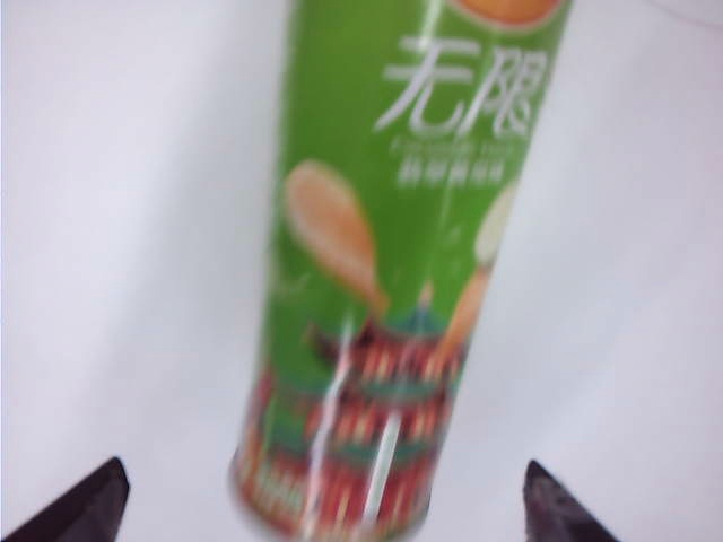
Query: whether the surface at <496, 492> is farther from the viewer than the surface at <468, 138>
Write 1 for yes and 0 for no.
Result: 1
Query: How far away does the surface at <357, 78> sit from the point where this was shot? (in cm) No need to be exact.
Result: 10
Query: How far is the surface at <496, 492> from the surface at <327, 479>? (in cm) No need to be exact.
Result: 11
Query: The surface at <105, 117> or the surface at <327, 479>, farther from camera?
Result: surface at <105, 117>
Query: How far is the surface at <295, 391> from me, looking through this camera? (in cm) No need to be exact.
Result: 13
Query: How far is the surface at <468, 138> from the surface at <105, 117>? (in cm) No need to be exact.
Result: 13
